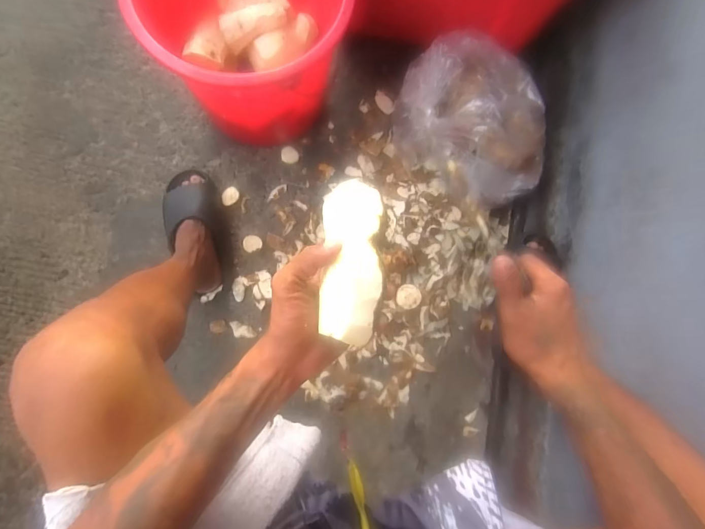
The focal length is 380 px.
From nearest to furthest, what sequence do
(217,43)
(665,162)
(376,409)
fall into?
(665,162) < (217,43) < (376,409)

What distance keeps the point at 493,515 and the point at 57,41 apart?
1.104 metres

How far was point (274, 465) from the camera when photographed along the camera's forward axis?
1.400 ft

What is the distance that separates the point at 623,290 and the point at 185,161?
797mm

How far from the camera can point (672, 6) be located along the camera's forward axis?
54.9cm

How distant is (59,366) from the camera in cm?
28.2

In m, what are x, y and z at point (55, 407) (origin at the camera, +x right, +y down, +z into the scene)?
(-0.215, 0.103, 0.278)

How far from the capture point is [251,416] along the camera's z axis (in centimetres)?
31.2

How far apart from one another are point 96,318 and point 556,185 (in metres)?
0.793

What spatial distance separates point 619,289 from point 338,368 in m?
0.483

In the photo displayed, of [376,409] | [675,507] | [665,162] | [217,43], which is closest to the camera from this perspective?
[675,507]

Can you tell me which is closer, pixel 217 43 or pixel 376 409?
pixel 217 43

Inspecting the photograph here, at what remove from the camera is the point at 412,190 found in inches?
29.99

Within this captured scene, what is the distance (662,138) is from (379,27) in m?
0.521

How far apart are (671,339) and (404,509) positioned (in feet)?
1.285

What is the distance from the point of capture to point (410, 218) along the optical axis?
758 millimetres

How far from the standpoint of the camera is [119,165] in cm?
74.6

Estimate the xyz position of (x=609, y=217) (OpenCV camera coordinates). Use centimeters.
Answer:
(41.1, -7.6, 61.8)

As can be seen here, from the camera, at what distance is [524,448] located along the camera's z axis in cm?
69.4

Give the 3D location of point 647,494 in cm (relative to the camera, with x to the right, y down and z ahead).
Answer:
(21.9, 17.0, 28.8)

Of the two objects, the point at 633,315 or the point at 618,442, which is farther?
the point at 633,315

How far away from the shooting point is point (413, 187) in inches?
30.04

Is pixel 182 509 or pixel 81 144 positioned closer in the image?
pixel 182 509
